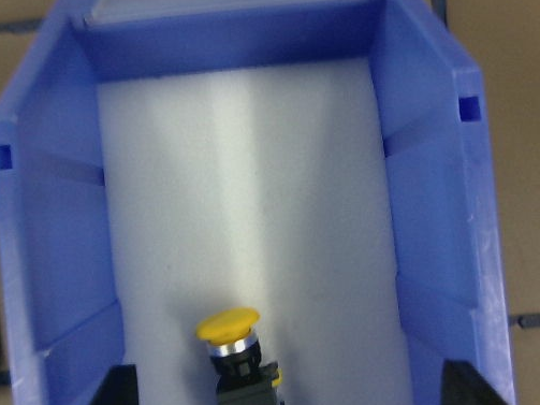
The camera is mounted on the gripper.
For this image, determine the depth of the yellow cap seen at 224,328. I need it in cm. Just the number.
28
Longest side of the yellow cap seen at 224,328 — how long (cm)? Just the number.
4
